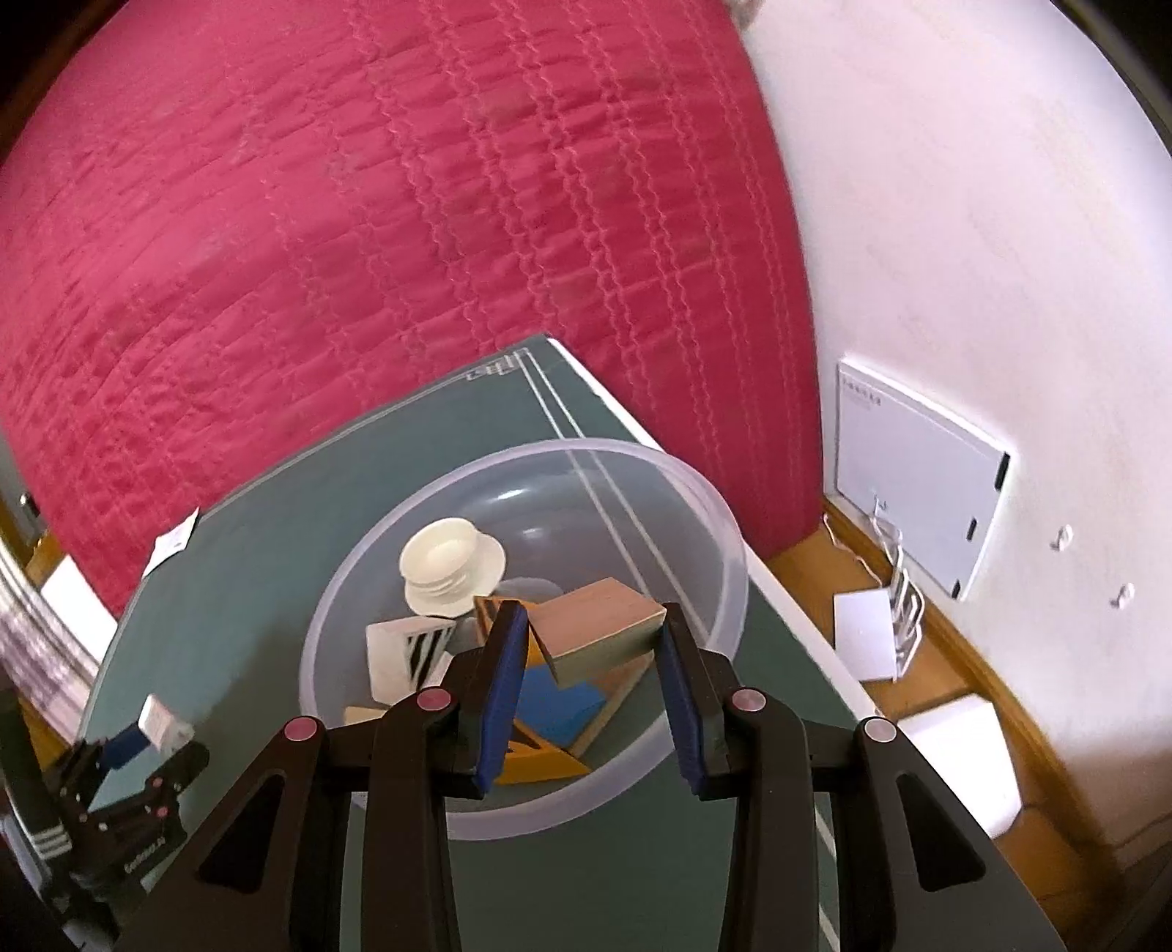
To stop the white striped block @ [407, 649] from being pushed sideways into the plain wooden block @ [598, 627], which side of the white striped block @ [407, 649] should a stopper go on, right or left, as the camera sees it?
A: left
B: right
B
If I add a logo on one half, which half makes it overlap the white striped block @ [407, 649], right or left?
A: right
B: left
B
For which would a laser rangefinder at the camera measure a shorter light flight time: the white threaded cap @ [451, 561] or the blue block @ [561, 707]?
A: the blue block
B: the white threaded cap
A
